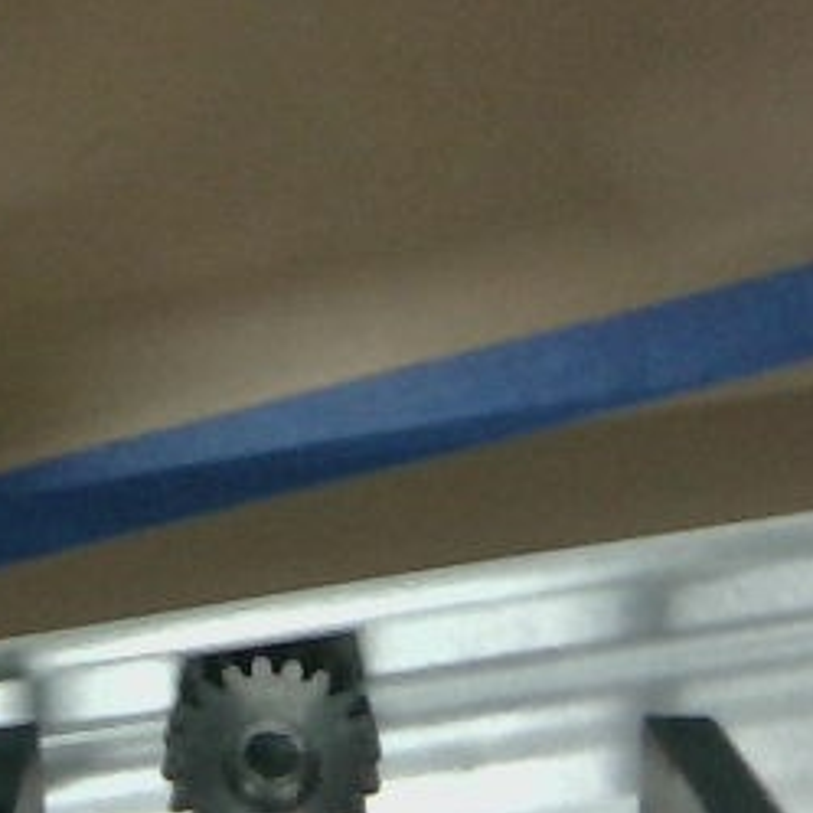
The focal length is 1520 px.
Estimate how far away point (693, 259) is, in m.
0.153
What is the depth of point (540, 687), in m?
0.159
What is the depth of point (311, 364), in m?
0.155
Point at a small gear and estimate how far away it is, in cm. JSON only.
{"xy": [272, 733], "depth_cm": 14.7}
